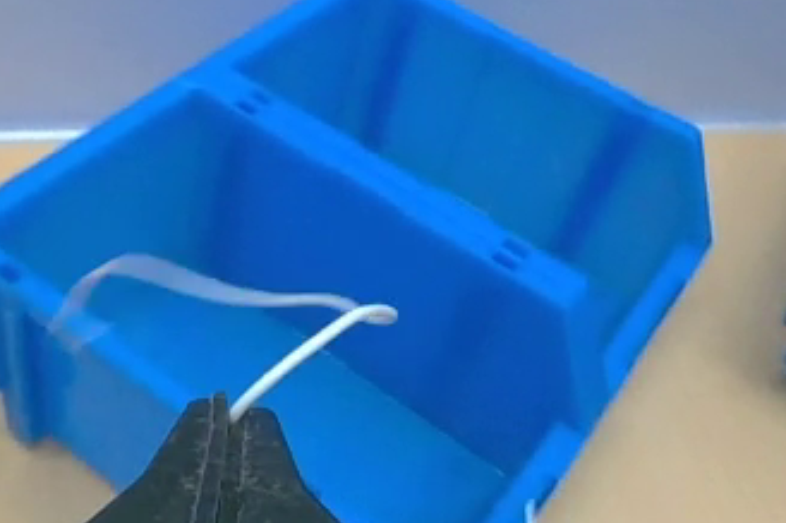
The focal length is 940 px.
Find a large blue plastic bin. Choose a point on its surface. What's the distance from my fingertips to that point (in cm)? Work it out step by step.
Where the fingertips would meet: pixel (233, 423), depth ≈ 14.9 cm
Large blue plastic bin: pixel (537, 176), depth ≈ 52.0 cm
Ahead = object depth − fingertip depth = 52.0 − 14.9 = 37.1 cm
Right of the fingertips ≈ 15.4 cm
Down from the fingertips ≈ -9.6 cm
Straight-line distance = √(ahead² + right² + down²) = √(37.1² + 15.4² + (-9.6)²) = 41.3 cm
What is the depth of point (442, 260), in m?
0.395
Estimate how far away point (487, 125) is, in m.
0.523
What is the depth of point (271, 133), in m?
0.414
